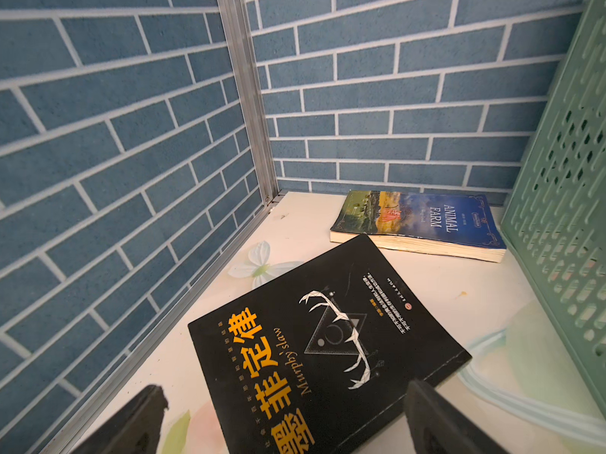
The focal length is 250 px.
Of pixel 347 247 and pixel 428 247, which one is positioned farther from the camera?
pixel 428 247

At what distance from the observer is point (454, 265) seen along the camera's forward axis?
334 mm

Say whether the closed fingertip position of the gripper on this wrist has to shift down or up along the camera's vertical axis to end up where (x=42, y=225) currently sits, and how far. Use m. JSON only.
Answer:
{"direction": "up", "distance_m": 0.058}

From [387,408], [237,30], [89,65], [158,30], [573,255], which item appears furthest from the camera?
[237,30]

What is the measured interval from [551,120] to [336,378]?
335 mm

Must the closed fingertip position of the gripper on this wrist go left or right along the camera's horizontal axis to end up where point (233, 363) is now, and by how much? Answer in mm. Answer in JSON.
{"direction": "left", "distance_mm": 53}

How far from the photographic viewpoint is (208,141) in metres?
0.43

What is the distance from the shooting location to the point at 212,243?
471 mm

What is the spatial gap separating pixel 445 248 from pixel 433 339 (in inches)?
5.71

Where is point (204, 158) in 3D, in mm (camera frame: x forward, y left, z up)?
(431, 171, 108)

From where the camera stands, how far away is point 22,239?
0.22 metres

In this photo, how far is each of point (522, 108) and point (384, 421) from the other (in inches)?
16.75

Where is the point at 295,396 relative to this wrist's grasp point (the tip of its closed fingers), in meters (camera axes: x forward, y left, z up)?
(0.106, 0.000, -0.072)

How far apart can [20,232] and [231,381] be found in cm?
23.8

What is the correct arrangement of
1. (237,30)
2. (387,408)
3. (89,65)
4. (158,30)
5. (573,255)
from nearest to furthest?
(387,408) < (573,255) < (89,65) < (158,30) < (237,30)

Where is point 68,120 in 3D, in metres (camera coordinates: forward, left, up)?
(0.250, 0.240, 0.102)

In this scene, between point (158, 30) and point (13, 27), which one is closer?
point (13, 27)

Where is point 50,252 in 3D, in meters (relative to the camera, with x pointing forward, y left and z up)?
(0.244, 0.262, -0.025)

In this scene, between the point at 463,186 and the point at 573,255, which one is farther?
the point at 463,186

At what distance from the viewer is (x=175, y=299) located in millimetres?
405

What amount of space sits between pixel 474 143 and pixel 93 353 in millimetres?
610

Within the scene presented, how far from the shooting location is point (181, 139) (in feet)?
1.26

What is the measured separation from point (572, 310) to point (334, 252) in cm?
21.3

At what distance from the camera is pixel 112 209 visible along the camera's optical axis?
29.8cm

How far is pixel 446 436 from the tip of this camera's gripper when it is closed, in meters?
0.05

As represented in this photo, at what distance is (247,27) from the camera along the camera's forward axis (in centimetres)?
46.4

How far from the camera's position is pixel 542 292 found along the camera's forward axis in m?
0.28
